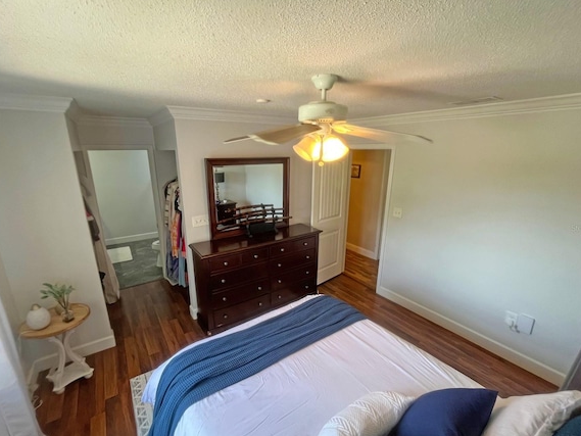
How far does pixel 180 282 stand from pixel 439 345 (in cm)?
318

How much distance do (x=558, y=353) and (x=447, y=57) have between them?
266 centimetres

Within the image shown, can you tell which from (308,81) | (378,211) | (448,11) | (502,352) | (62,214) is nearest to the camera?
(448,11)

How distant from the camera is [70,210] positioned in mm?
2188

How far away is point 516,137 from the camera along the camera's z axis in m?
2.32

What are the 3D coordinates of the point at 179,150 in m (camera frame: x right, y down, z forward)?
(-1.10, -0.65, 2.60)

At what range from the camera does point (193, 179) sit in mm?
2741

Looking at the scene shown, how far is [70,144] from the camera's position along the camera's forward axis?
2.14 m

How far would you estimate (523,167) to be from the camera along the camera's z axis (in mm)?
2307

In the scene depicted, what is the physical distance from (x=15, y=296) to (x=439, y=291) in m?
4.01

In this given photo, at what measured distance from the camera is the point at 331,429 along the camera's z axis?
1.08m

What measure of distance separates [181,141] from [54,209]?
1195 mm

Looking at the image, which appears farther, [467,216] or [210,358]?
[467,216]

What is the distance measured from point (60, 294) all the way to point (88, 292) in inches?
12.7

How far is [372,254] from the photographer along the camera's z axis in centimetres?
506

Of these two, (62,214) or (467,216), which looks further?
(467,216)

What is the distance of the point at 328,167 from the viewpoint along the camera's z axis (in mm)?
3679

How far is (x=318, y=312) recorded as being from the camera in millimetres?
2080

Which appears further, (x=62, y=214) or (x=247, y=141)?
(x=247, y=141)

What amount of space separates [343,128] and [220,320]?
2.24 m

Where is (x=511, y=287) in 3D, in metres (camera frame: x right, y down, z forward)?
(2.01, 0.64, 2.48)

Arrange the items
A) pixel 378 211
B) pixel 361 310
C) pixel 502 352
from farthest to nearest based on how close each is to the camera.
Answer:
1. pixel 378 211
2. pixel 361 310
3. pixel 502 352

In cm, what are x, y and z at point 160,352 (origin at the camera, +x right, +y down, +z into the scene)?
(-129, 134, 254)
